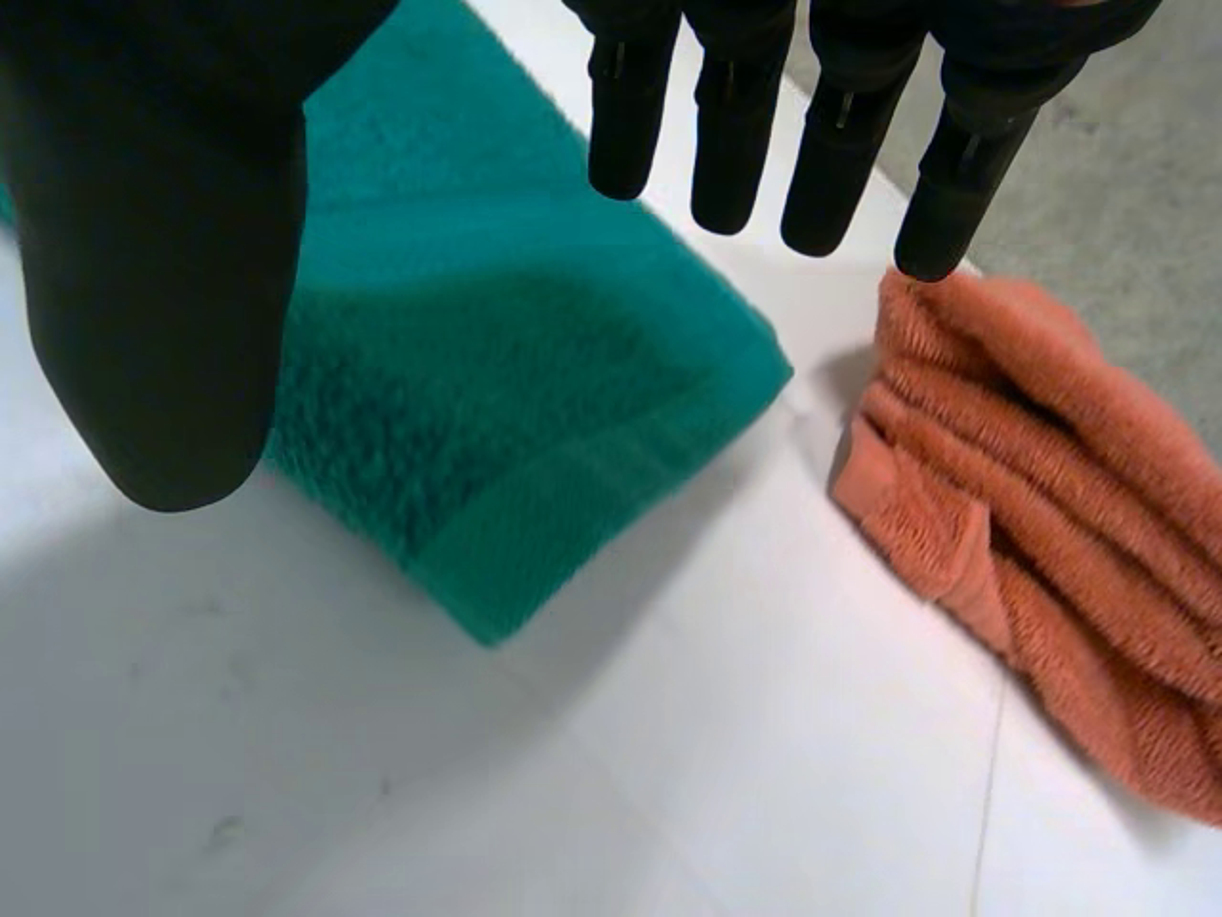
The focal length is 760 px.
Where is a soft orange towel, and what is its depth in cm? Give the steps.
Location: (1024, 482)
Edge pixels: (974, 633), (1178, 418)
Size in the image = sqrt((1178 - 974)^2 + (633 - 418)^2) = 296 px
Actual size ≈ 8.4 cm
Depth = focal length * actual size / size in the image = 760 * 8.4 / 296 = 21.6 cm
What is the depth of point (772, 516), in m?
0.22
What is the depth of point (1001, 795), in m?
0.21
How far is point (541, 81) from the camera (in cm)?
30.0
